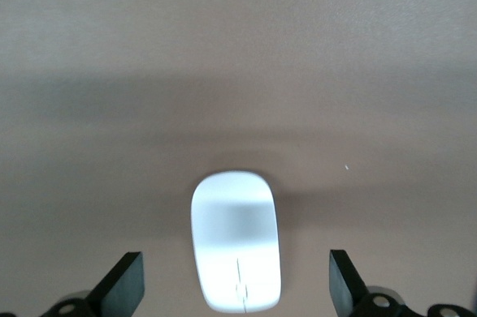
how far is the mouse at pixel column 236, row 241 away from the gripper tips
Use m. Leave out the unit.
0.06
